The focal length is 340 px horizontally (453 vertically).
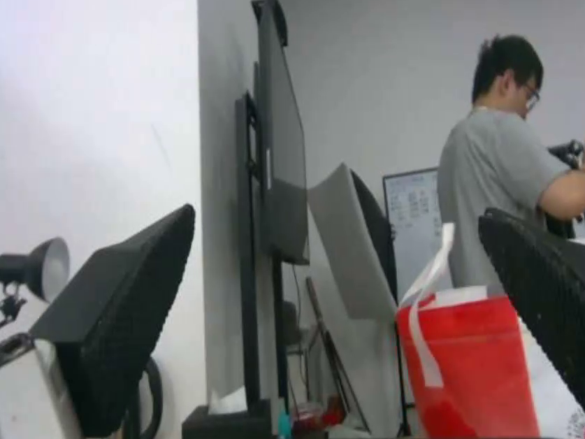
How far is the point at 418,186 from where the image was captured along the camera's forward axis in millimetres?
2861

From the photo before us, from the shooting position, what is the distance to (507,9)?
3.151 m

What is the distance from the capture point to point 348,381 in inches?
108.63

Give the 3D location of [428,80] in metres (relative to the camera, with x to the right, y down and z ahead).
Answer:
(1.314, -1.010, 3.221)

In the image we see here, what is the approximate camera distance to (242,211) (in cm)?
114.8

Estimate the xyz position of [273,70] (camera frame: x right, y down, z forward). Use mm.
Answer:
(-55, -334, 1025)

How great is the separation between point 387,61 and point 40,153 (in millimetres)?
2995

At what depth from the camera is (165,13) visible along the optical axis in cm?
111.3

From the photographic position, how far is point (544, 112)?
295.3cm

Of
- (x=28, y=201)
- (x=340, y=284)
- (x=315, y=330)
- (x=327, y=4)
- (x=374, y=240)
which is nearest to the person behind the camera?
(x=28, y=201)

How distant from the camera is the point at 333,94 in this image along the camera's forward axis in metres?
3.413

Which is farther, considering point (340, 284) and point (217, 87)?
point (340, 284)

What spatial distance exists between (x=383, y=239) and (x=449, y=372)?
5.768ft

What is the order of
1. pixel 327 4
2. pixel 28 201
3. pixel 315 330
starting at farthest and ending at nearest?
pixel 327 4 > pixel 315 330 > pixel 28 201

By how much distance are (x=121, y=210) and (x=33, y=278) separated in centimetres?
27.0

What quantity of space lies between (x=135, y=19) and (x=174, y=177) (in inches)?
17.05

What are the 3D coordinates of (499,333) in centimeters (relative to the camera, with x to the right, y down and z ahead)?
(19.4, 8.0, 30.8)

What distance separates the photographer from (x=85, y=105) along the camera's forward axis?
112.6 cm

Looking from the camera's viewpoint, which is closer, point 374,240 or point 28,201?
point 28,201

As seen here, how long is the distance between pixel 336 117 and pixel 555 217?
2545 millimetres

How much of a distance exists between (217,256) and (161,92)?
423 mm

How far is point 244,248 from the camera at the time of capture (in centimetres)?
113.4

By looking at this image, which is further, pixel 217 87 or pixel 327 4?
pixel 327 4
